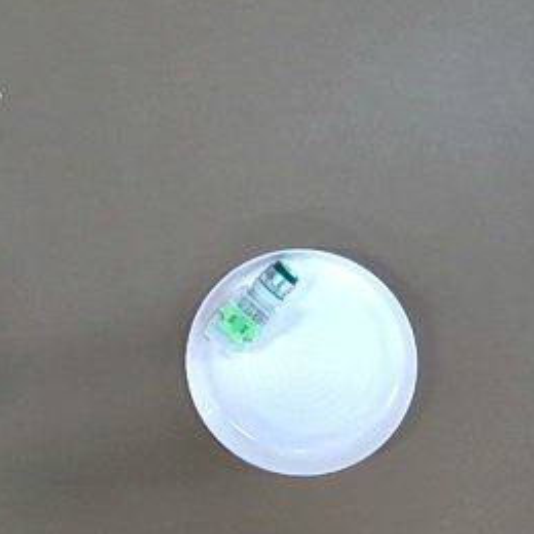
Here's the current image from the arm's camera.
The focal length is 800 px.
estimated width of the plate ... 0.184 meters
